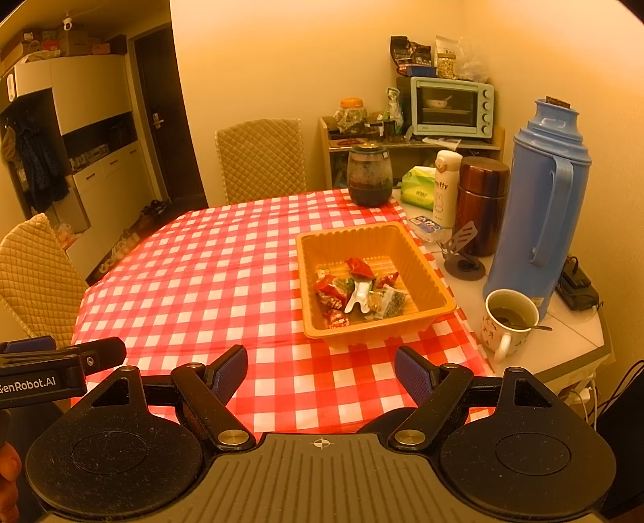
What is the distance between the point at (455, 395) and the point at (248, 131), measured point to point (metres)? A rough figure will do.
Straight line: 1.49 m.
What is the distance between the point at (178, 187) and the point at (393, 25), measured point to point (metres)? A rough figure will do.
Straight line: 2.92 m.
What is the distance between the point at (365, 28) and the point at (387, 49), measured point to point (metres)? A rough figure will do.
Straight line: 0.17 m.
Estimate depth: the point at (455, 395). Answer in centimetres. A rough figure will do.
7 cm, roughly.
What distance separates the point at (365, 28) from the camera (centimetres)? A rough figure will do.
Its depth is about 118 cm.
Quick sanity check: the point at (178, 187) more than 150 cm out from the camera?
yes
